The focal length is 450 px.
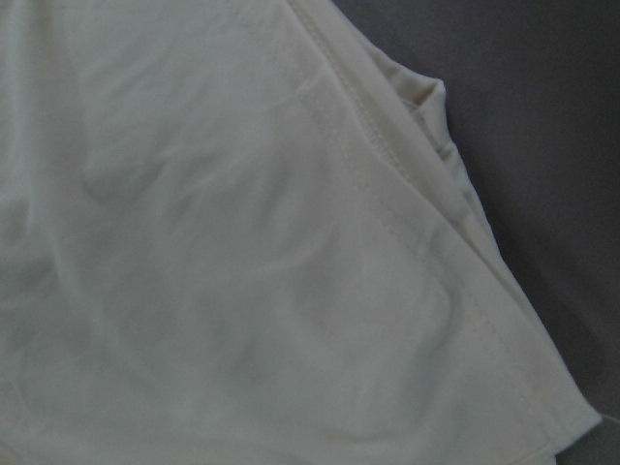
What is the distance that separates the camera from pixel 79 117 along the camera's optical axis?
194 mm

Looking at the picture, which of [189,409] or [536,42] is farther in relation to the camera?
[189,409]

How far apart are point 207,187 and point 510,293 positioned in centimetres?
12.8

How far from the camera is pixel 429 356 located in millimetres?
177

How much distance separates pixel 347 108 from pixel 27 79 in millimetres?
141

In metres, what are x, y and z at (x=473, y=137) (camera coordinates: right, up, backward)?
(0.063, 0.037, -0.175)

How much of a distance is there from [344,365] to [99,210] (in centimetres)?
12.3

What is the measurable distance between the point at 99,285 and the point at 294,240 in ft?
0.292

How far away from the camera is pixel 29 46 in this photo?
19.7 cm

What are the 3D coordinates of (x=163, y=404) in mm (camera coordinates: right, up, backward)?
(-64, -75, -195)

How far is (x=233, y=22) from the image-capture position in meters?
0.186

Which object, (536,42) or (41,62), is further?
(41,62)

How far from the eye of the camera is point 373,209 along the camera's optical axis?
0.178 meters

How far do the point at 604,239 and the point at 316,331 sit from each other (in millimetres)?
116

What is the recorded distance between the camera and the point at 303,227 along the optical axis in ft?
0.601

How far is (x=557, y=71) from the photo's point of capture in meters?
0.169

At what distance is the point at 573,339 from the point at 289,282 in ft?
0.369

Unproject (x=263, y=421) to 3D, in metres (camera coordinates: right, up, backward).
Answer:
(-0.020, -0.080, -0.189)

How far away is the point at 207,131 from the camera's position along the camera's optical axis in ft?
0.614

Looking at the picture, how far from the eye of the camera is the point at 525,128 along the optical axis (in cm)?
17.1
